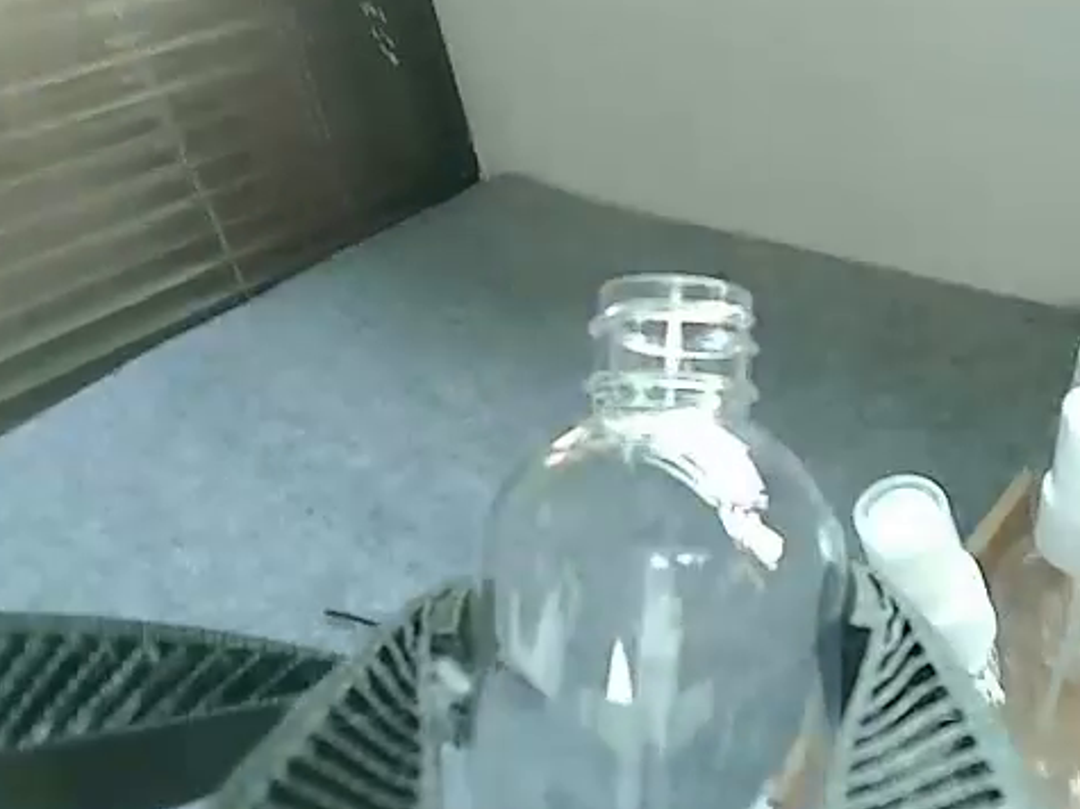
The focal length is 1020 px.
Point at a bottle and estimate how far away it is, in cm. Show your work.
Position in the image: (667, 553)
Edge pixels: (484, 605), (840, 635)
Apparent size = sqrt((840 - 484)^2 + (635 - 605)^2) = 357 px
Physical size: about 4.6 cm
Depth = focal length * physical size / apparent size = 1020 * 4.6 / 357 = 13.1 cm
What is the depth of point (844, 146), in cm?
55.7
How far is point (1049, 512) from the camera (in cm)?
24.2
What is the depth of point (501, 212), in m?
0.70
